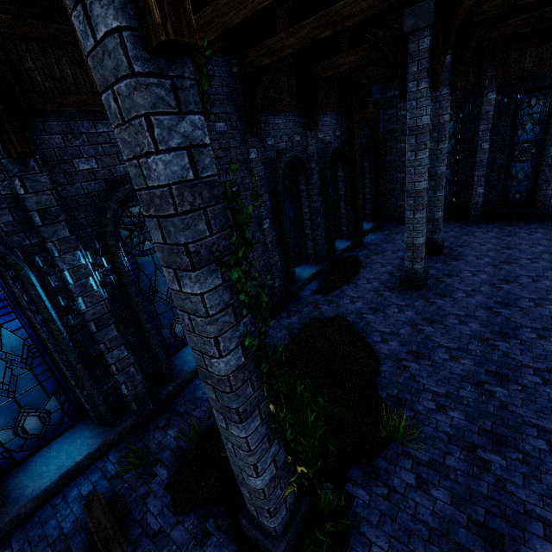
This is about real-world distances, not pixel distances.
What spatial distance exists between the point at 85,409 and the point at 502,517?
681cm

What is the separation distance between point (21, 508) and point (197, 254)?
17.5 ft

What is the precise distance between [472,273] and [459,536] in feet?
26.3

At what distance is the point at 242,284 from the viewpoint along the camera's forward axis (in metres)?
2.30

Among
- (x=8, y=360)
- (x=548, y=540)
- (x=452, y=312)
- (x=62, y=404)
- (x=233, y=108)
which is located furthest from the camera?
(x=452, y=312)

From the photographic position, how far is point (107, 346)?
201 inches

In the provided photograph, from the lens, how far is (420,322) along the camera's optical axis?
7.45 meters

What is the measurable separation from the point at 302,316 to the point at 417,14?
26.3 feet

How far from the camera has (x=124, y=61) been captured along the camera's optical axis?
151 centimetres

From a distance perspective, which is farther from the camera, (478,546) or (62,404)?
(62,404)

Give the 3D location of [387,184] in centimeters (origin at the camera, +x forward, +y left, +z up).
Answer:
(1568, -635, 522)

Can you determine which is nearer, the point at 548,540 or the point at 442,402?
the point at 548,540

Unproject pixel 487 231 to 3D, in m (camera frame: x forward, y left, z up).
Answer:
(12.49, -9.58, 2.01)

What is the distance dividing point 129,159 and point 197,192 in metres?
0.49

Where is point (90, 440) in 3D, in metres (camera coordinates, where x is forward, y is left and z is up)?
(5.00, 3.35, -2.97)

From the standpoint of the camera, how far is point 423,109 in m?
7.05

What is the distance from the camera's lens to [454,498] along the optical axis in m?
3.83

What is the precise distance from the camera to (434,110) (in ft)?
30.6

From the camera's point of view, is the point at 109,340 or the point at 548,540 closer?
the point at 548,540

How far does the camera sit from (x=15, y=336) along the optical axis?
4441mm

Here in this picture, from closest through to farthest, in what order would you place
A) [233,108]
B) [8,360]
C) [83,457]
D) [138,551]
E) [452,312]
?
[138,551] → [8,360] → [83,457] → [233,108] → [452,312]

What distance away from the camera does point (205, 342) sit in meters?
2.28

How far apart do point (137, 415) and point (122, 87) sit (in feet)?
20.0
